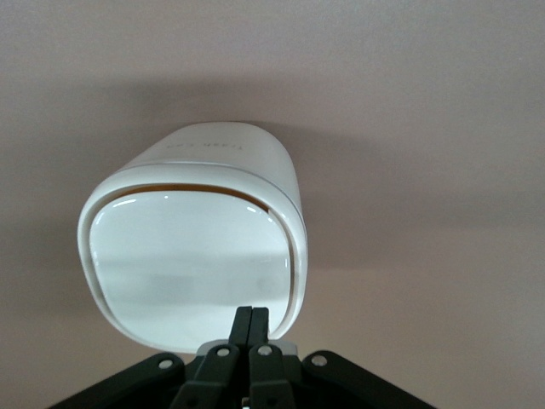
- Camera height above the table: 28.3 cm
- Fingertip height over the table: 17.1 cm
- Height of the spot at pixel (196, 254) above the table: 13.6 cm
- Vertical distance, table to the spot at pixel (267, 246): 13.5 cm
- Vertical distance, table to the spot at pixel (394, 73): 0.0 cm
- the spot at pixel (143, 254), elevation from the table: 13.6 cm
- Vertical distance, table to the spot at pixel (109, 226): 13.5 cm
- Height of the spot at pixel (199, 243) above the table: 13.5 cm
